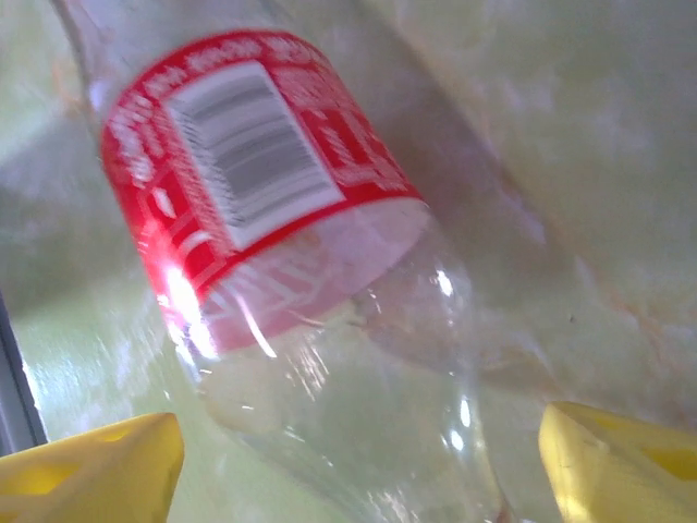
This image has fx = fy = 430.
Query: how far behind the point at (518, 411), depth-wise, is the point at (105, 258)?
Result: about 5.8 cm
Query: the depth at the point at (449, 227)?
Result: about 11.8 cm
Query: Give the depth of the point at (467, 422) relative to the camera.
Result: about 11.1 cm
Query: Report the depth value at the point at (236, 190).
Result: about 8.0 cm
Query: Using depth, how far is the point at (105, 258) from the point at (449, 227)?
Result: about 13.2 cm
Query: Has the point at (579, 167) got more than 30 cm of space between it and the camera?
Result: nope
